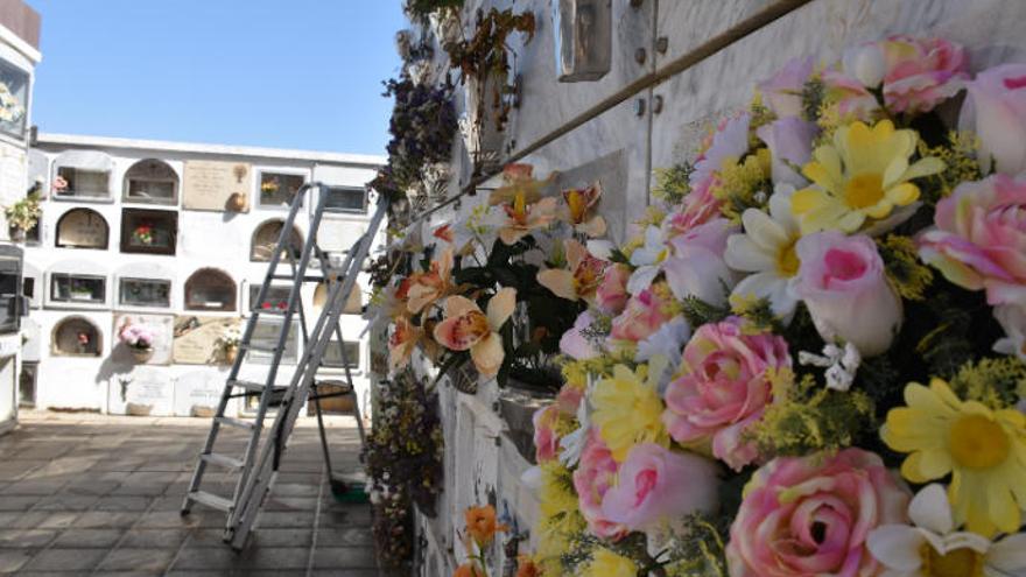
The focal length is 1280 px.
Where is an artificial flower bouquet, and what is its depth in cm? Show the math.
Location: (500, 283)
Endpoints: (393, 370), (598, 197)
Apparent size = √((598 - 393)² + (370 - 197)²) = 268 px
True size ≈ 45.0 cm
Depth = focal length × true size / apparent size = 1280 × 45.0 / 268 = 214.9 cm
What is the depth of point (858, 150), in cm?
163.2
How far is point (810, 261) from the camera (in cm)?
161.2
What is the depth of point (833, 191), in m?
1.630
